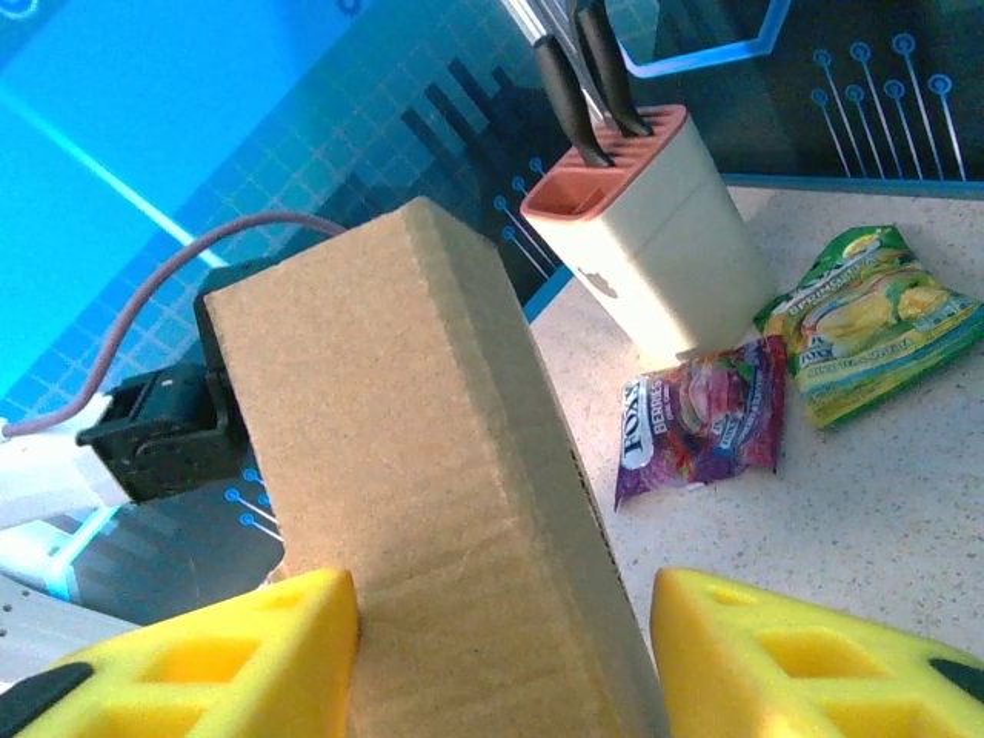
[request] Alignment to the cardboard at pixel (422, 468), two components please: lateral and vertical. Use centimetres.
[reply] Left: 1.3cm; up: 1.7cm
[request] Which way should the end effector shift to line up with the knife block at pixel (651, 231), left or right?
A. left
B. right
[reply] B.
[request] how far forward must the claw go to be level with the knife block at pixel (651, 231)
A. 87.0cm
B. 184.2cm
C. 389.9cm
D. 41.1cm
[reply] D.
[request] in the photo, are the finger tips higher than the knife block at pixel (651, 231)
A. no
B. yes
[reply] A.
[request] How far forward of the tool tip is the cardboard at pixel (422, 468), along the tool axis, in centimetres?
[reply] 1.1cm
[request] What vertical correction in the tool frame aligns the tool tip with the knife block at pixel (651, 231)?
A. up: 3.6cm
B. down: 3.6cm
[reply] B.
